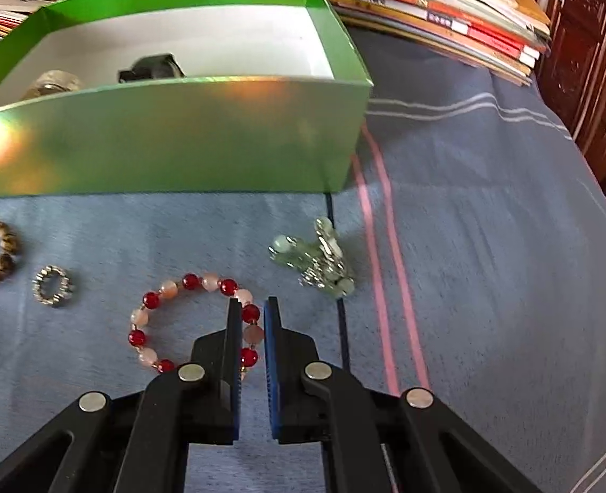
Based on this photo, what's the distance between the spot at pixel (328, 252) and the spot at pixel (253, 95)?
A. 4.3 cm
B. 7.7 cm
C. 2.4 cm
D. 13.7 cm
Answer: B
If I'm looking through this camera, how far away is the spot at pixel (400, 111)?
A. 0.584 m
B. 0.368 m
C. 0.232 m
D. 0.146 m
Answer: C
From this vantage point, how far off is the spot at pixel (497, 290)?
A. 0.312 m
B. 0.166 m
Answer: B
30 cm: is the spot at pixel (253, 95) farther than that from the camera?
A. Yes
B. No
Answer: B
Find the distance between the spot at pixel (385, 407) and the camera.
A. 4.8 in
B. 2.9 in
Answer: B
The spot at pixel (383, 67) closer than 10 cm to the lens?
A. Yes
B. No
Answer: B
